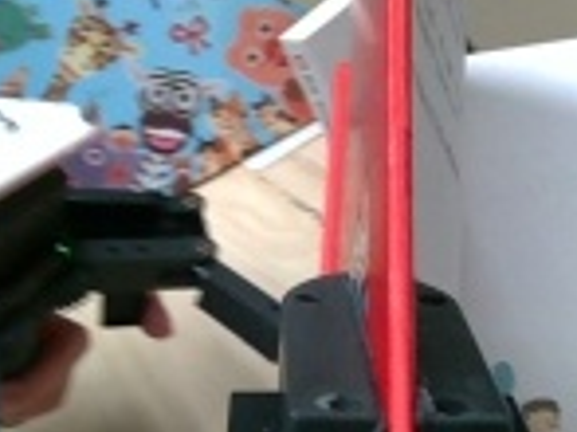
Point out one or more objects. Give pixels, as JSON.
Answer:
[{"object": "thin red cover", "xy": [398, 104]}]

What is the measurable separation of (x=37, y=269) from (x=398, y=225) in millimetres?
227

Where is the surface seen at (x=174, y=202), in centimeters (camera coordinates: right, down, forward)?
(-4.3, -0.5, 32.1)

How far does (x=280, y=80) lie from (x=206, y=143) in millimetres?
60

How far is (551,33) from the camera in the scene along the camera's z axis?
41.4 cm

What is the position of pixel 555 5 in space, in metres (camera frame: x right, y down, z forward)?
(0.125, -0.098, 0.409)

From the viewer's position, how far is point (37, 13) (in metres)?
0.489

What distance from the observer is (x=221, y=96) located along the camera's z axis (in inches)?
20.72

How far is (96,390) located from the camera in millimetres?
411

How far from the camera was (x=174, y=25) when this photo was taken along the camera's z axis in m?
0.511

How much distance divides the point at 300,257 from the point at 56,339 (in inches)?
5.49

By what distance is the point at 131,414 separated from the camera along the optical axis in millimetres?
386

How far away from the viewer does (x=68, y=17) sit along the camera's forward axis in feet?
1.618

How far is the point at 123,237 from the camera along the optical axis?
1.034 feet
